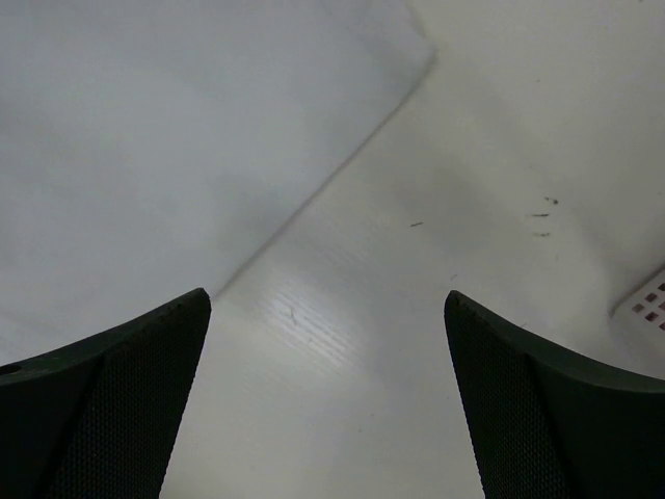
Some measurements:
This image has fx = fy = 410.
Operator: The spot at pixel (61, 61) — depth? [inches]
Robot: Somewhere near 7.6 in.
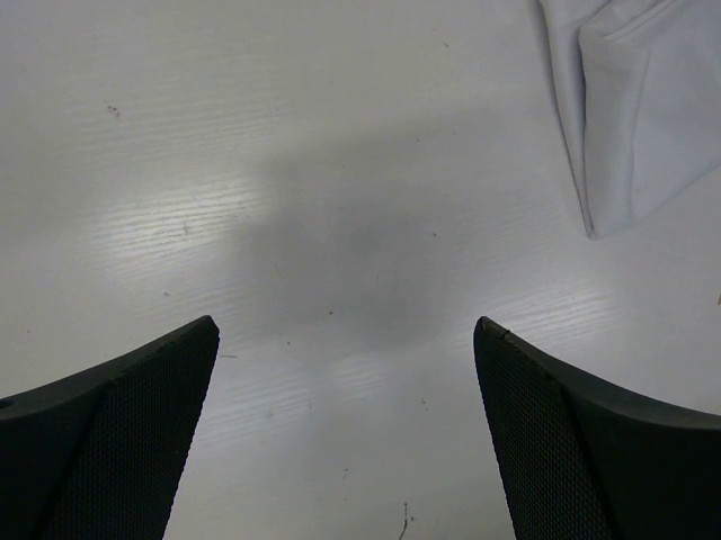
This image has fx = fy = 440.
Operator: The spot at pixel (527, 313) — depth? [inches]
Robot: Somewhere near 13.2 in.
